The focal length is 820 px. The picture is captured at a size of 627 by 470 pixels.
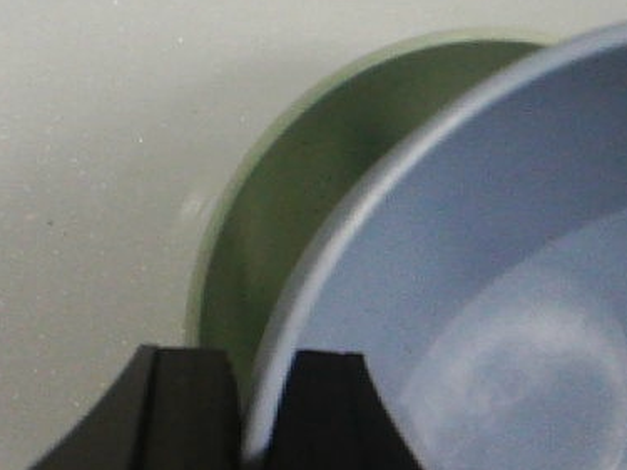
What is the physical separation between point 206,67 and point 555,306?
11.0cm

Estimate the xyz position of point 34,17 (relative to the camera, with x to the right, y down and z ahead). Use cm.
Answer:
(-7.3, -5.7, 20.9)

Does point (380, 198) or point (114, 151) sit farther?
point (114, 151)

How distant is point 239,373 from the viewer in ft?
0.564

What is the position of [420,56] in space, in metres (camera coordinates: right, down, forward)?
(0.024, -0.040, 0.187)

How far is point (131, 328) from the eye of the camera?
21.3 cm

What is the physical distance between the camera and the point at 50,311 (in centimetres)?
20.9

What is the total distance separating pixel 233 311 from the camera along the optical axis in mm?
176

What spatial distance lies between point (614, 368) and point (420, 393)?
40 mm

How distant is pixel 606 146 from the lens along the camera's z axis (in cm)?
14.4

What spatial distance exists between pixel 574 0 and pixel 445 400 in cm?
13.8

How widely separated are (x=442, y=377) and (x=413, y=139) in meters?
0.059

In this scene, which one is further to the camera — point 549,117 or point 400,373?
point 400,373

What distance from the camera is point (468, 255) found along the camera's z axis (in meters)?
0.154

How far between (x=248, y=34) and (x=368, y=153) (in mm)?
57

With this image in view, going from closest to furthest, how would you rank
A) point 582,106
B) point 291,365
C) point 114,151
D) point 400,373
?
point 291,365
point 582,106
point 400,373
point 114,151

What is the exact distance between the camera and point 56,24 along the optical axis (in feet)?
0.690

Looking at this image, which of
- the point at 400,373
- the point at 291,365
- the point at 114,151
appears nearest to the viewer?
the point at 291,365

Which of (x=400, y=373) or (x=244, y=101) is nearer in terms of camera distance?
(x=400, y=373)

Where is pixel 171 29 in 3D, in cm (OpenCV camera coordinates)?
(-3.8, -5.5, 21.7)

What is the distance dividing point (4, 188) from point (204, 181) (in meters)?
0.052

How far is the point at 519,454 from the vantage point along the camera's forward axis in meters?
0.167

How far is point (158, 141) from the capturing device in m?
0.216
